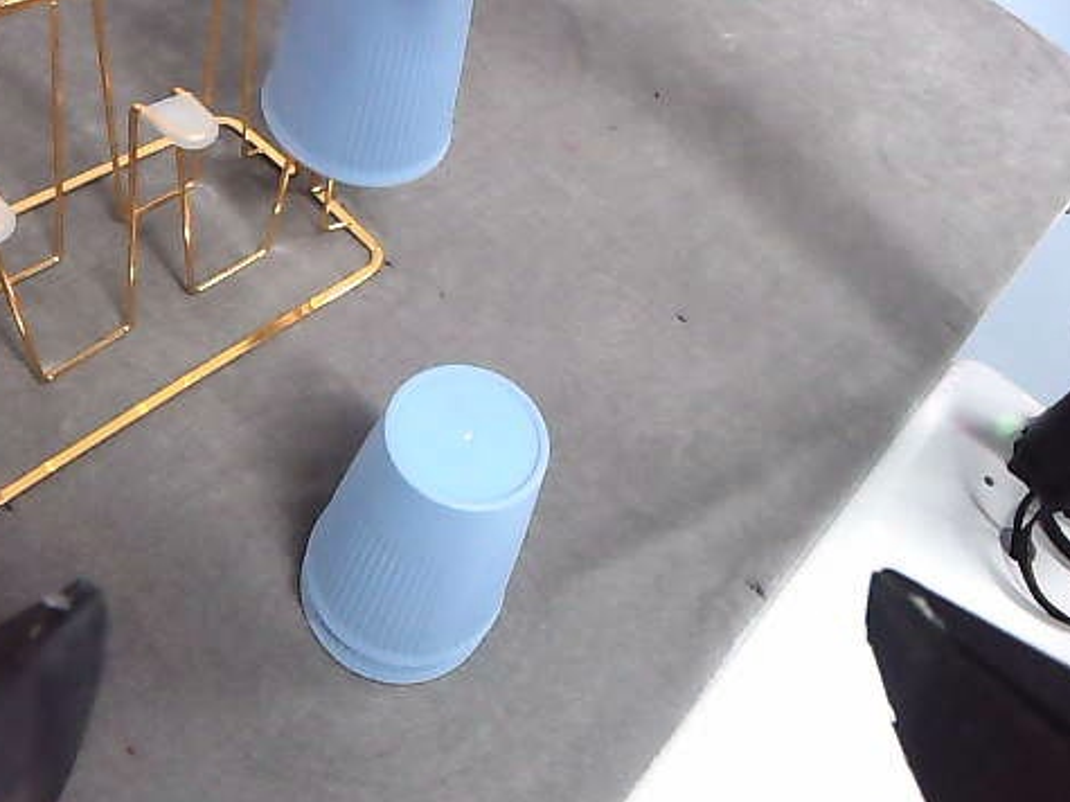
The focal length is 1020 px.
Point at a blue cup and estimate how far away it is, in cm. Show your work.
Pixel: (415, 544)
Endpoints: (337, 493), (517, 553)
Apparent span = sqrt((517 - 337)**2 + (553 - 493)**2) = 190 px
Real span ~ 6.8 cm
Depth = focal length * real span / apparent span = 1020 * 6.8 / 190 = 36.5 cm
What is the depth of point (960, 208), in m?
0.703
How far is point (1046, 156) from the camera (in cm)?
76.8
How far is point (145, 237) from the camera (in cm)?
51.0
